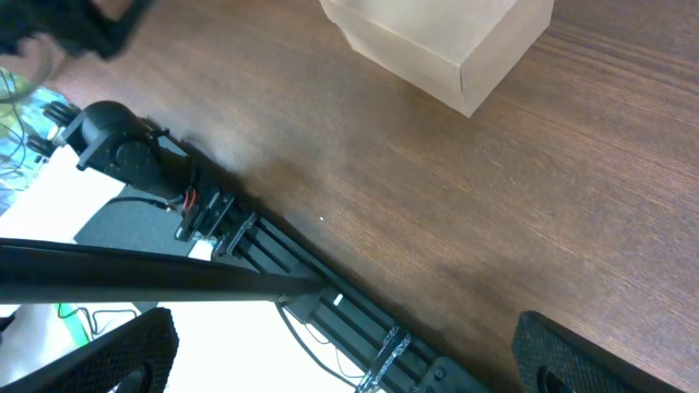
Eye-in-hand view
<question>What would it take, sideways and vertically, for the arm to point at the container located at (437, 45)?
a: 7.8 cm left, 6.3 cm up
b: 7.8 cm right, 6.3 cm up
c: 7.8 cm right, 6.3 cm down
d: 7.8 cm left, 6.3 cm down</question>
<answer>b</answer>
<question>camera to the container located at (437, 45) distance pls
a: 18.5 cm
b: 11.0 cm
c: 31.1 cm</question>
<answer>c</answer>
